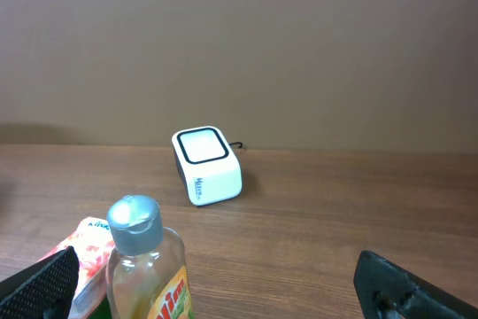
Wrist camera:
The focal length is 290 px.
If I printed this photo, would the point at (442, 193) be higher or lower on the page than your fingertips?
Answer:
In the photo, the point at (442, 193) appears higher than the fingertips.
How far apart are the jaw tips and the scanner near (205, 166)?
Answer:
Distance is 0.352 m.
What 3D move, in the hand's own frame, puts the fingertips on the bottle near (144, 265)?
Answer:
You'd move 0.044 m left, 0.060 m down and 0.059 m forward.
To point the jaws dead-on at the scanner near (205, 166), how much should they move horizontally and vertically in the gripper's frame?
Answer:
The sideways and vertical offset from the gripper's axis to the scanner near (205, 166) is 0.019 m left and 0.124 m down.
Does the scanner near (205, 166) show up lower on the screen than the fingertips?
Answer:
No.
